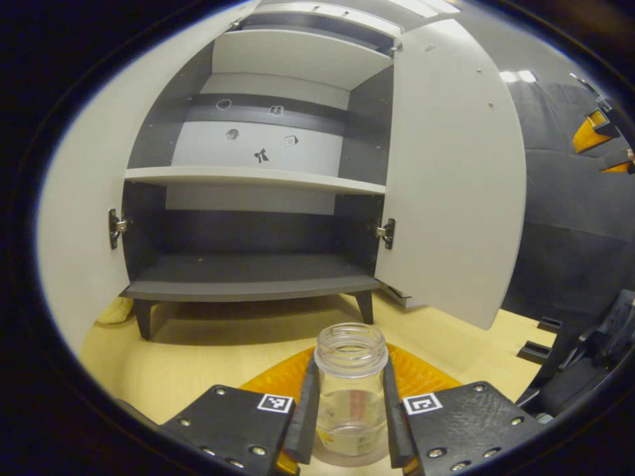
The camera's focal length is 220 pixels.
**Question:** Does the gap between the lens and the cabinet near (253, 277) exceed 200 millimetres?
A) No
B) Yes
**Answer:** B

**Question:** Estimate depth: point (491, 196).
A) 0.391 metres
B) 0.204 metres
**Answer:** B

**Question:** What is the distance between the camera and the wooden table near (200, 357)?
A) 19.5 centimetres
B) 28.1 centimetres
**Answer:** B

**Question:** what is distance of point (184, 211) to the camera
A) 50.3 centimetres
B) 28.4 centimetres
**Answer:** A

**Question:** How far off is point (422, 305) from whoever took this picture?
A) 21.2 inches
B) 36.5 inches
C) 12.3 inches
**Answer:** A

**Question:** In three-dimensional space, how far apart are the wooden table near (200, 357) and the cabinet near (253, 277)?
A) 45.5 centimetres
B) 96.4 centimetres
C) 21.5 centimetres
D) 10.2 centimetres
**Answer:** C

